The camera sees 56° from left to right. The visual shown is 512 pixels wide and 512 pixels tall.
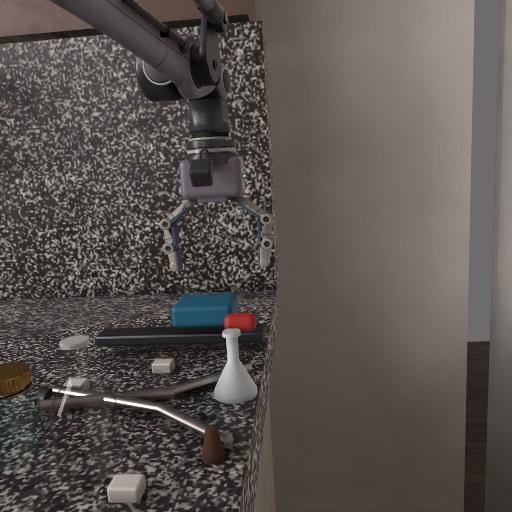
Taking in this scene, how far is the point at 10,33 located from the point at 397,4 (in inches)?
36.43

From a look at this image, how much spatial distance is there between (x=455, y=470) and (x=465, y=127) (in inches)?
39.72

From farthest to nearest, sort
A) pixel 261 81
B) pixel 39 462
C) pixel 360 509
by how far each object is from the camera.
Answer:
pixel 360 509
pixel 261 81
pixel 39 462

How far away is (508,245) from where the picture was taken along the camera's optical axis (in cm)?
132.1

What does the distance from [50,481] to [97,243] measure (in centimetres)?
70.6

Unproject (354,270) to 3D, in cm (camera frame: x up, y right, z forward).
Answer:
(-4.1, 28.0, 137.9)

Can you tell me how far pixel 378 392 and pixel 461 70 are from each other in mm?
922

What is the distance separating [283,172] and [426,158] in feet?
1.26

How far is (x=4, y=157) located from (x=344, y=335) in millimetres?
994

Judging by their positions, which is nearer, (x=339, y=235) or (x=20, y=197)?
(x=20, y=197)

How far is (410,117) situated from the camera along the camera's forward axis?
1.29 metres

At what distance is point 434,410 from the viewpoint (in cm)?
143.9

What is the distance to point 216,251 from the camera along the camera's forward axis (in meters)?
1.07

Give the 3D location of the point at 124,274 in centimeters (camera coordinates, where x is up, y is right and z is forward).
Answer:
(-4.2, -29.9, 110.3)

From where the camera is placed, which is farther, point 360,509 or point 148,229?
point 360,509

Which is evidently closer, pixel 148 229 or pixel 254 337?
pixel 254 337

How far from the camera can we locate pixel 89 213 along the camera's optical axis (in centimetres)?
108.3

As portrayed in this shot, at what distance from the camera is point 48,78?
1033mm

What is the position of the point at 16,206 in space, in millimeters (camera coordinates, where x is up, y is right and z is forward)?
(112, -540, 1094)

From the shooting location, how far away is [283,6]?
1.26 m

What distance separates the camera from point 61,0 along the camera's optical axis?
12.17 inches

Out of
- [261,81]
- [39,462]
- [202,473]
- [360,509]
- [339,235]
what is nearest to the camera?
[202,473]

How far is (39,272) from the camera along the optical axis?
3.674 feet
